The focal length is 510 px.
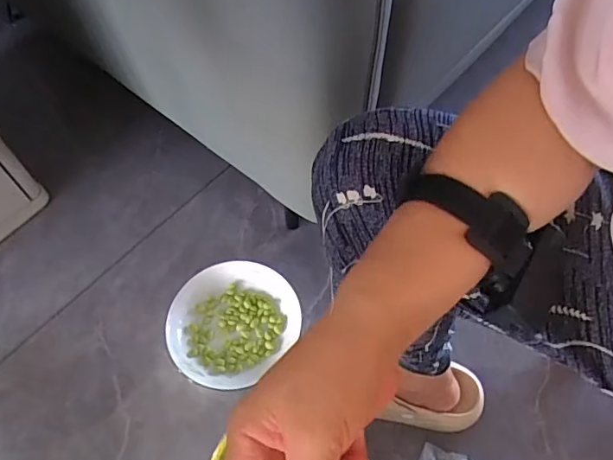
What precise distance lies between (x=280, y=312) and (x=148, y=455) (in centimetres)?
24.8

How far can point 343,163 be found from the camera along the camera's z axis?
1.155 feet

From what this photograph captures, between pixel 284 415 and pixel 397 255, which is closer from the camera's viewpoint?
pixel 284 415

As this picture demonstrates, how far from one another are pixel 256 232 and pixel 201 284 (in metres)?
0.134

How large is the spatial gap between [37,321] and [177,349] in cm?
23.2

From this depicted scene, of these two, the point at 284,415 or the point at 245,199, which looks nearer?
the point at 284,415

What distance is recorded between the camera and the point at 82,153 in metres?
0.914

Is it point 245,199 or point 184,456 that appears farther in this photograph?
point 245,199

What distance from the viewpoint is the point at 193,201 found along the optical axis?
2.828ft

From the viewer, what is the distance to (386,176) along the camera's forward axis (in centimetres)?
34.2

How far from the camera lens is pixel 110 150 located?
900 mm

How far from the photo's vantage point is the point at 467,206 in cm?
28.7

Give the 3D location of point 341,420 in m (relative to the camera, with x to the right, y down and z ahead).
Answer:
(0.016, 0.085, 0.226)

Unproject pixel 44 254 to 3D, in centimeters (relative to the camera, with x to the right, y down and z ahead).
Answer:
(-41.9, 3.9, 83.2)

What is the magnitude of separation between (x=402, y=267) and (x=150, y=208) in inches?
26.35

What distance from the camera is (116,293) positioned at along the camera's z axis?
2.560 feet

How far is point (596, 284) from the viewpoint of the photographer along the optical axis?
353mm

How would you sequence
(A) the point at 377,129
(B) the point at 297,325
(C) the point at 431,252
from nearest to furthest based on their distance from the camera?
1. (C) the point at 431,252
2. (A) the point at 377,129
3. (B) the point at 297,325

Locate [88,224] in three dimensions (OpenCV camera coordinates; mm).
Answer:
(-360, -9, 859)

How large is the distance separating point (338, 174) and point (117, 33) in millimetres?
488

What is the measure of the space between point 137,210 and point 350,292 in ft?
2.226

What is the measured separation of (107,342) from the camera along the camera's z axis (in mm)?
734

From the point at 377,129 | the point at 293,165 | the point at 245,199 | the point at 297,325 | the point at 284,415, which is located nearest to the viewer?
the point at 284,415
